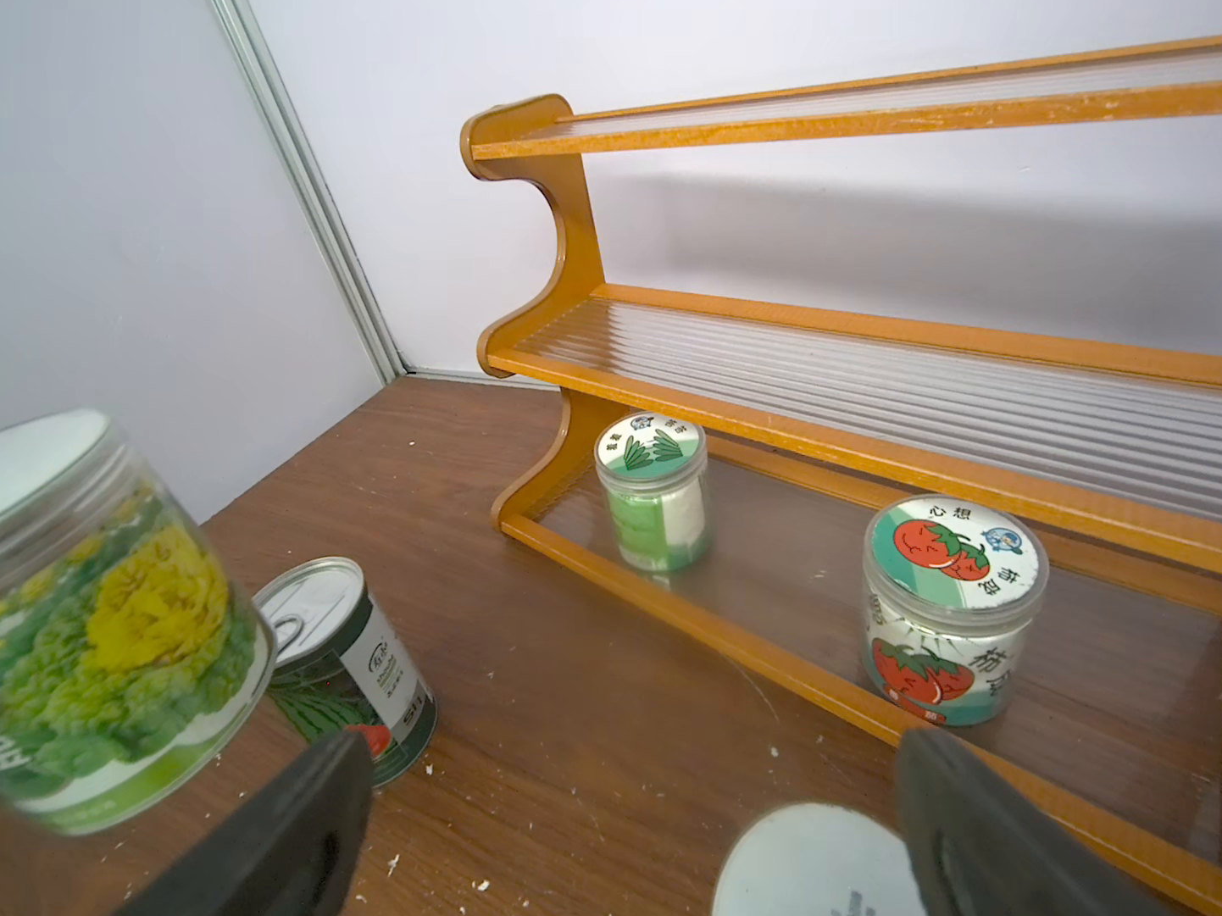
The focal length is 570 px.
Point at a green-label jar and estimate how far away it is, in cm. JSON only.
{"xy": [653, 448], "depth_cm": 41.3}
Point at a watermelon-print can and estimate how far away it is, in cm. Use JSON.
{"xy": [348, 681], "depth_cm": 32.3}
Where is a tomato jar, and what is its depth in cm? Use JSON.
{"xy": [952, 561], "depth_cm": 29.1}
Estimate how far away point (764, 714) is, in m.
0.362
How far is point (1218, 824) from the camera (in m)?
0.265
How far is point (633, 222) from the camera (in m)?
0.589
